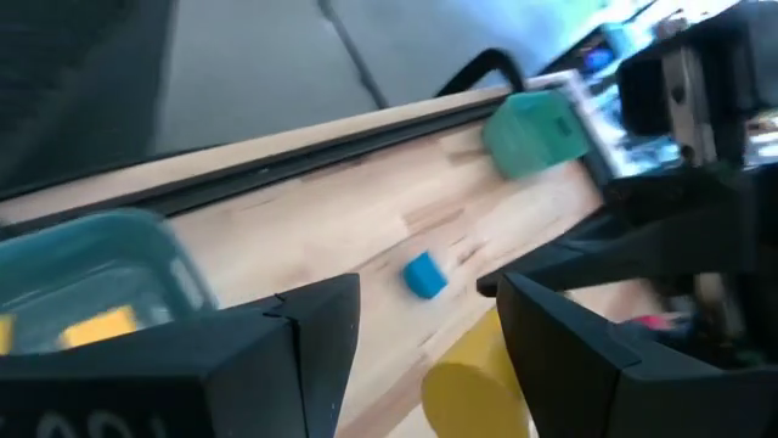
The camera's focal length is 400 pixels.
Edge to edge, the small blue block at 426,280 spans 33 millimeters.
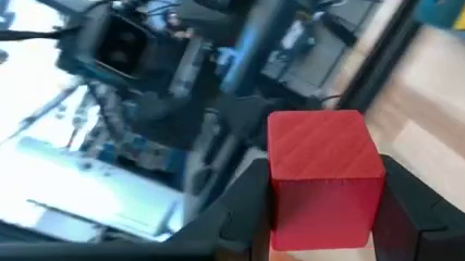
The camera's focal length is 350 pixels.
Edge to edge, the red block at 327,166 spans 27 millimeters.
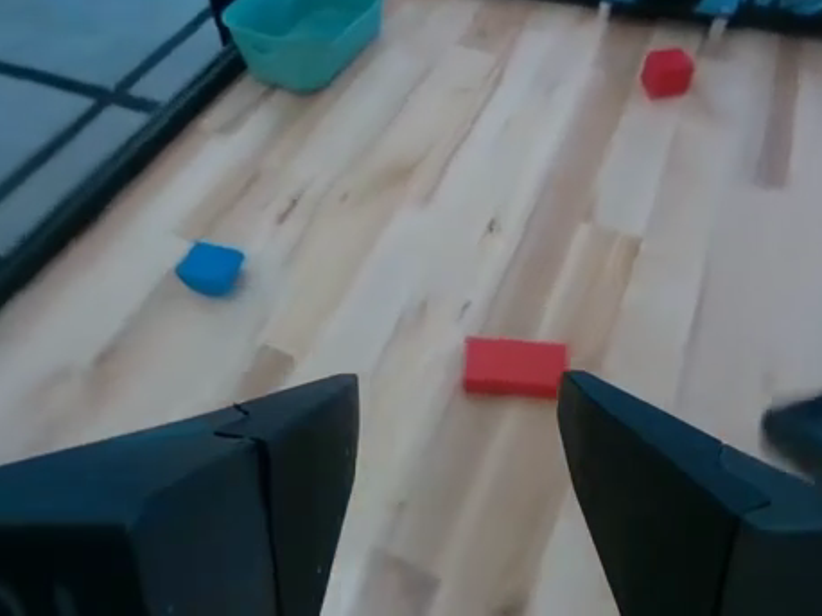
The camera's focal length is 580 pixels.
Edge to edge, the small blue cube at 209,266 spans 39 millimeters.
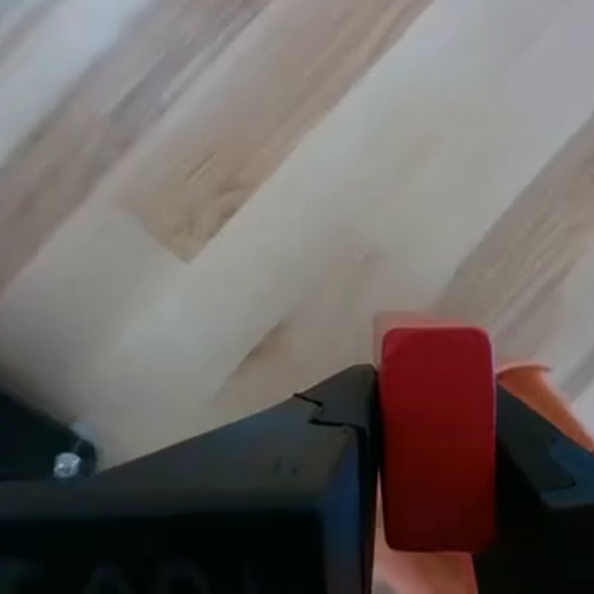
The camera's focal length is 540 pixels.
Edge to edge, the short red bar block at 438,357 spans 15 millimeters.
